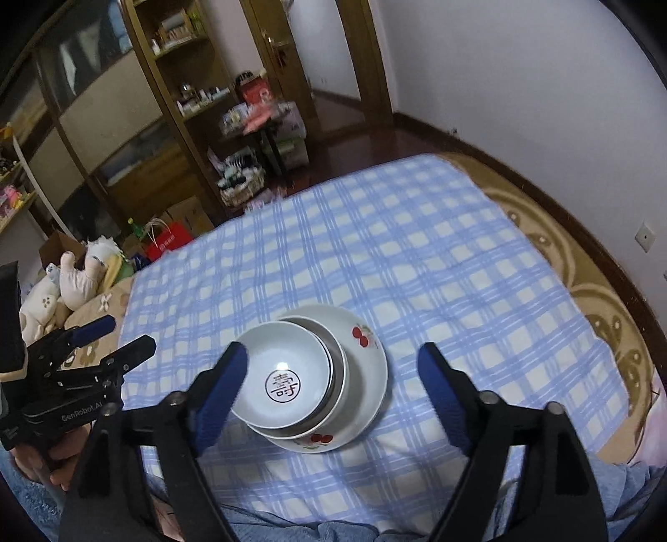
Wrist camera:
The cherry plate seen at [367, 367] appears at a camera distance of 28.4 centimeters.
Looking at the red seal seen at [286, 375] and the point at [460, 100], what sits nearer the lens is the red seal seen at [286, 375].
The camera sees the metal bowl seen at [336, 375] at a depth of 23.3 centimeters.
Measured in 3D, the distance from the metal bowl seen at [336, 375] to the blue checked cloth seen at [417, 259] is 23.0 centimeters.
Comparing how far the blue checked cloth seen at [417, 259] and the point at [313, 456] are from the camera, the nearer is the point at [313, 456].
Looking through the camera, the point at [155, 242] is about 99.8 centimeters away.
